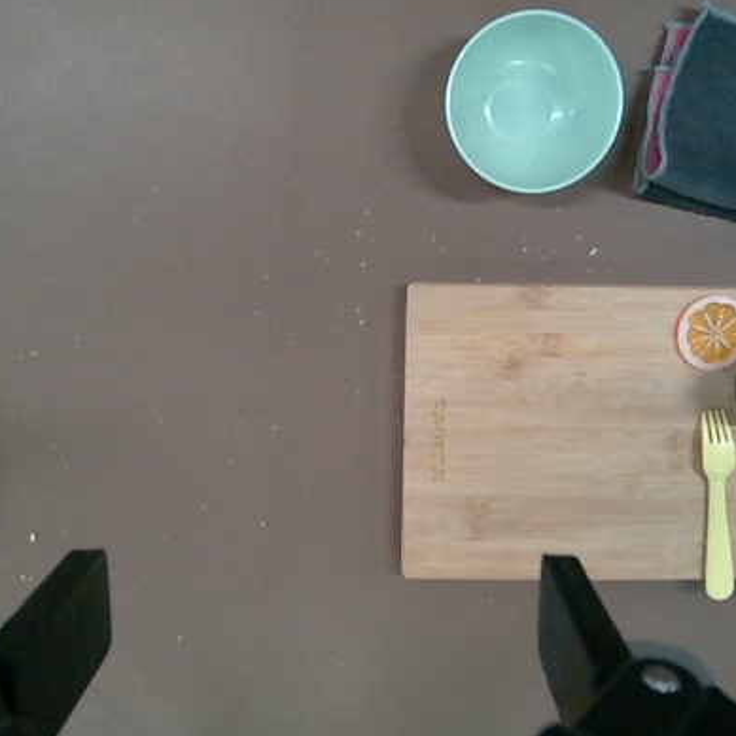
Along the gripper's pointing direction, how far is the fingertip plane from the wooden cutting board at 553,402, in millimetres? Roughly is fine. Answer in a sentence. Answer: Projected onto the approach axis, the distance from the fingertips to the wooden cutting board at 553,402 comes to 393 millimeters.
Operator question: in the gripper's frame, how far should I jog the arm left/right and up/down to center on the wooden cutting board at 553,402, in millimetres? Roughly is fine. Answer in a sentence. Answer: The in-plane displacement from the gripper axis to the wooden cutting board at 553,402 amounts to 148 millimeters to the right and 60 millimeters down.
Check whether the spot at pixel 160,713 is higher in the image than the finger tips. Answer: No.
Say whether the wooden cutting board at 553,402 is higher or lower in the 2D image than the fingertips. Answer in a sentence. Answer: The wooden cutting board at 553,402 is higher in the 2D image.
